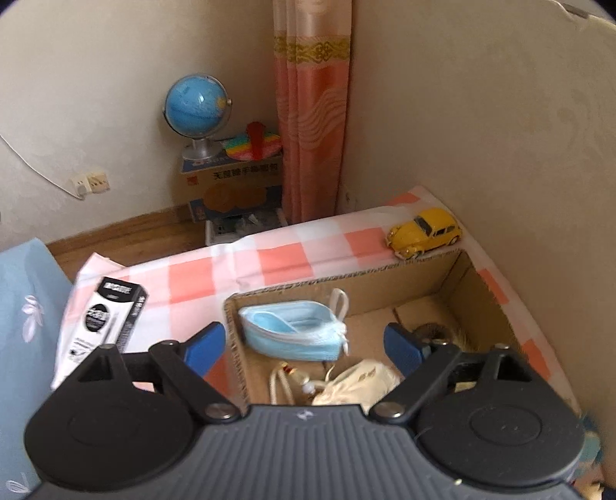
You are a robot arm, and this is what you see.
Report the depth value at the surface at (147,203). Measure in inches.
Roughly 42.1 in.

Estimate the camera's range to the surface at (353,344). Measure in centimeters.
Roughly 26.0 cm.

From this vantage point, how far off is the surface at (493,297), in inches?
Roughly 8.6 in.

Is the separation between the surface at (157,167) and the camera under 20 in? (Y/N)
N.

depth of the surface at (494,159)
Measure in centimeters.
Roughly 29.8 cm.

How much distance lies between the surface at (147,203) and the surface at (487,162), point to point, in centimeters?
Roughly 118.8 cm.

